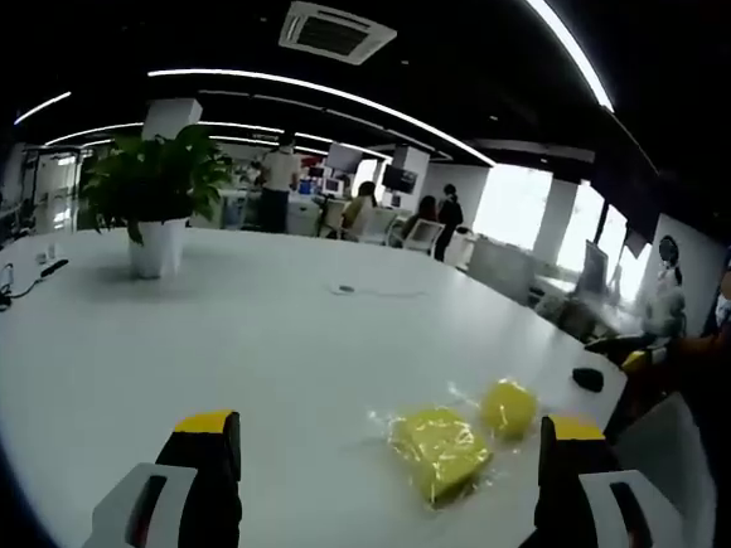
From where the camera is, is the surface at (x=272, y=371) the more distant one compared to the surface at (x=589, y=221)?
Answer: Nope.
Estimate the camera's range to the surface at (x=366, y=245). Give it in centimetres. Reply in plain English.
Answer: Looks like 124 cm.
What is the distance between the camera and the surface at (x=416, y=262)? Give it in centimetres. Reply in plain English.
Answer: I'd say 115 cm.
What's the distance between the surface at (x=272, y=371) and the surface at (x=522, y=331)? Give it in centimetres. Reply in plain English.
Answer: Around 64 cm, point to point.
